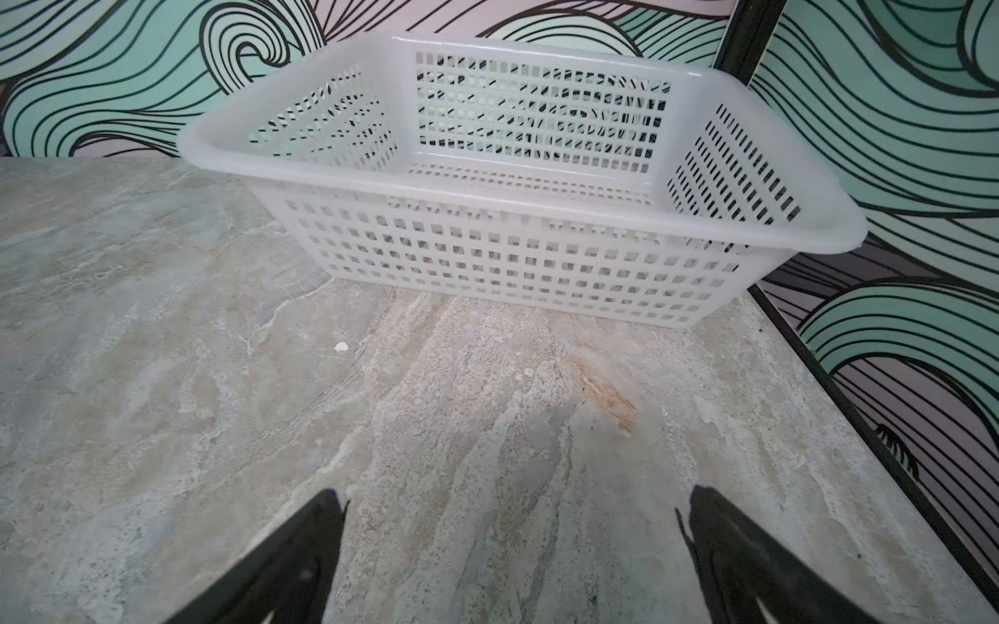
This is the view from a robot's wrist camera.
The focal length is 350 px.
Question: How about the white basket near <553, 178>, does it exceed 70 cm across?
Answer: no

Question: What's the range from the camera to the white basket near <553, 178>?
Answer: About 14.9 in from the camera.

